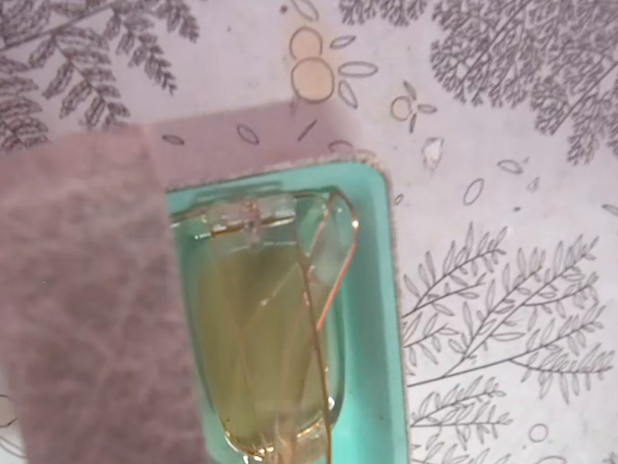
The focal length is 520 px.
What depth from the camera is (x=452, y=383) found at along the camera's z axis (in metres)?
0.156

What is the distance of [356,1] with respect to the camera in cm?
14.1

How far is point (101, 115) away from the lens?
120mm

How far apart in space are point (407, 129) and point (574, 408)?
3.82 inches

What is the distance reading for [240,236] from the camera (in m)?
0.131

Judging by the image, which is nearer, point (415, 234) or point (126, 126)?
point (126, 126)

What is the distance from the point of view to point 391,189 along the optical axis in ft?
0.481

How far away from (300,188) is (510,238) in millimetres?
63

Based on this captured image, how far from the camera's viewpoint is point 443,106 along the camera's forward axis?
15.1cm

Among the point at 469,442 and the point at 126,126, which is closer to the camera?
the point at 126,126

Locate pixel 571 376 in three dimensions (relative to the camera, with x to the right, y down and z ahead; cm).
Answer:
(7.8, 4.2, 17.0)

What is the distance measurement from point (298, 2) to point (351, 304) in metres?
0.070

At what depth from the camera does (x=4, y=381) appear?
11.2cm

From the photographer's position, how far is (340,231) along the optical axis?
141 millimetres

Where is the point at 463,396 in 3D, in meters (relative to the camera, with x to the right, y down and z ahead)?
(0.044, 0.046, 0.157)

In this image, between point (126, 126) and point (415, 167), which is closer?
point (126, 126)

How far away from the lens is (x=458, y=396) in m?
0.156

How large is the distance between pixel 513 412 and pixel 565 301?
0.034m

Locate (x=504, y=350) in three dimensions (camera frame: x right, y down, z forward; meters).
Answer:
(0.056, 0.034, 0.161)

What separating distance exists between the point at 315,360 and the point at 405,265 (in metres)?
0.035
